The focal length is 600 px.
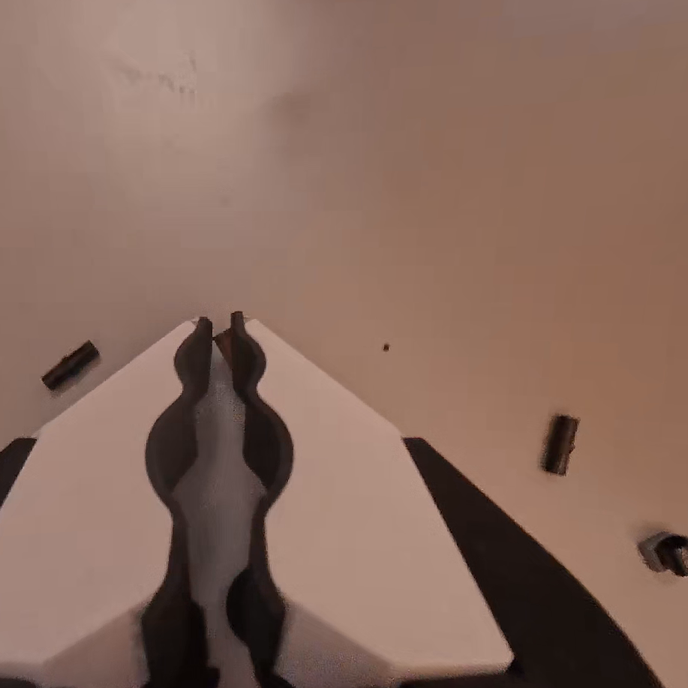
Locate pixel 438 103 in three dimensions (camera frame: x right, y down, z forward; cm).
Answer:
(2.2, -6.5, 18.0)

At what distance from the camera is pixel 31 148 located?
15.4cm

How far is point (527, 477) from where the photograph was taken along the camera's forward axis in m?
0.178

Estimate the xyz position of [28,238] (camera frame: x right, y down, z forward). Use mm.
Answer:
(-87, -29, 152)

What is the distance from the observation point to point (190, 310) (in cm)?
16.0

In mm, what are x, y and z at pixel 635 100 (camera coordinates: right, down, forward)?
(75, -66, 192)

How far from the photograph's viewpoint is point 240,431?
161 mm

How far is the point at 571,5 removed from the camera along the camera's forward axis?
0.623 feet

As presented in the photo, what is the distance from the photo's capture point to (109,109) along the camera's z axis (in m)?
0.159

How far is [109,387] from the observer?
0.326ft

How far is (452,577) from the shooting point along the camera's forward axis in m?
0.076

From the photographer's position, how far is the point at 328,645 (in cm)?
6.6
